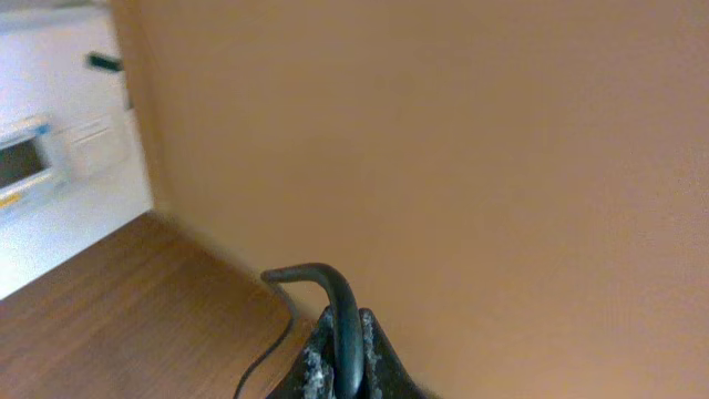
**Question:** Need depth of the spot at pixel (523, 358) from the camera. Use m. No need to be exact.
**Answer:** 0.44 m

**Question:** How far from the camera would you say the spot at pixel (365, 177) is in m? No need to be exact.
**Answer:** 0.43 m

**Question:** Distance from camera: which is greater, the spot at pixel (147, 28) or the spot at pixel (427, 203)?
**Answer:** The spot at pixel (147, 28)

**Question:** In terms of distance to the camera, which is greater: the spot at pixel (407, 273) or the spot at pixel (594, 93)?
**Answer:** The spot at pixel (407, 273)

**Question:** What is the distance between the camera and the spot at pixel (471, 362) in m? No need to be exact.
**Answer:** 0.49 m

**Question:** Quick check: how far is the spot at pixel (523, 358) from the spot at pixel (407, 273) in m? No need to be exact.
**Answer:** 0.17 m

